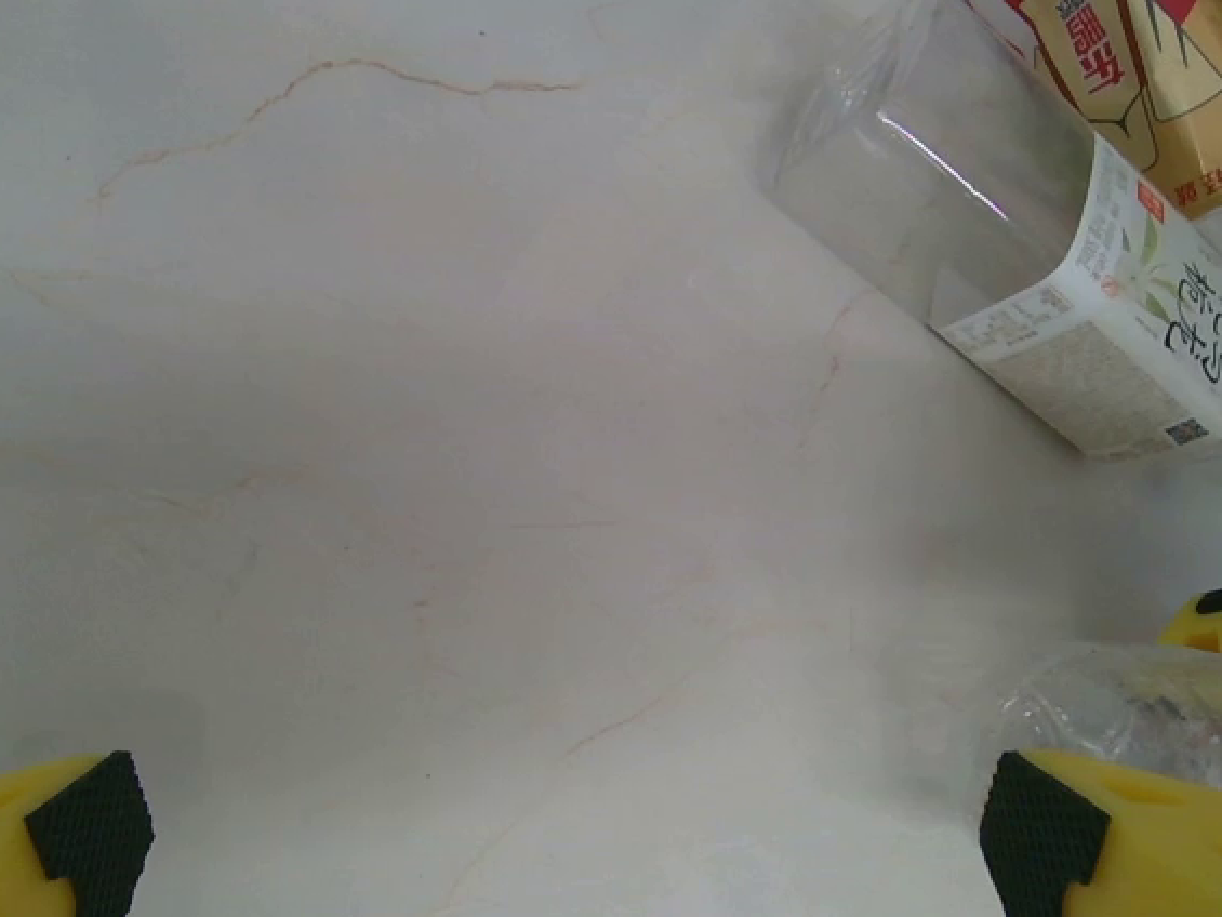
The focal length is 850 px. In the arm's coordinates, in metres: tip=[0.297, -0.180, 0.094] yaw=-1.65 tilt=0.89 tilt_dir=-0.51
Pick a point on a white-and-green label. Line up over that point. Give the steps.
White-and-green label: pixel (1132, 308)
Where the gripper would land: (369, 788)
Error right in the image ≈ 0.194 m
Error up in the image ≈ 0.124 m
Image right, in the arm's axes = (cos(yaw), sin(yaw)) = (cos(-1.65), sin(-1.65)) = (-0.079, -0.997)
Image up, in the arm's axes = (-sin(yaw), cos(yaw)) = (0.997, -0.079)
Move = error right * image right + error up * image up = 0.194 * (-0.079, -0.997) + 0.124 * (0.997, -0.079) = (0.108, -0.203) m
New position = tip + move = (0.297, -0.180) + (0.108, -0.203) = (0.405, -0.383) m
Length of the move = sqrt(0.108^2 + (-0.203)^2) = 0.230 m
Lined up before moving (within 0.02 m)? 0.230 >= 0.02, so no
